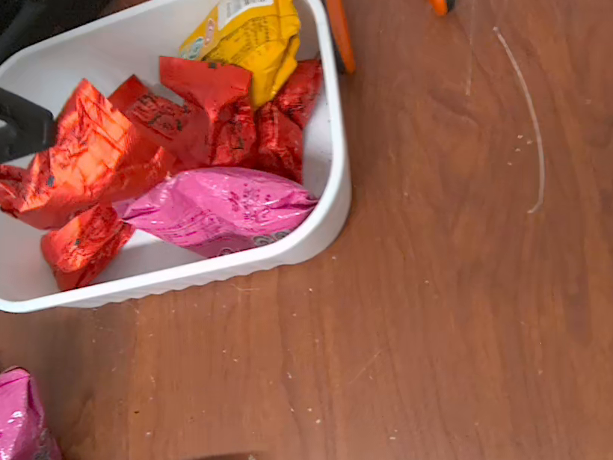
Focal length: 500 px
The z-distance from the camera to pixel column 585, row 329 is 25.4 centimeters.
Straight-line distance, pixel column 227, row 94 to pixel column 487, row 193: 15.5 centimeters.
The picture puts pixel column 227, row 94 at a depth of 27.7 centimeters.
From where the picture was taken, pixel column 326, row 53 is about 28.2 centimeters away.
Taking depth into account, pixel column 131, row 212 and pixel column 326, row 53 are 13.7 centimeters apart.
As the crow flies, pixel column 51, row 378 to pixel column 585, row 329 is 34.3 centimeters.
